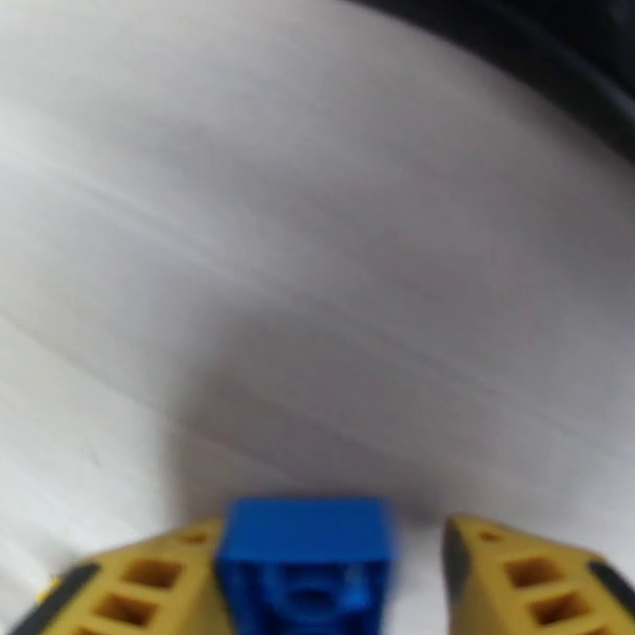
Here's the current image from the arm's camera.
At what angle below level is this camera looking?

approx. 77 degrees

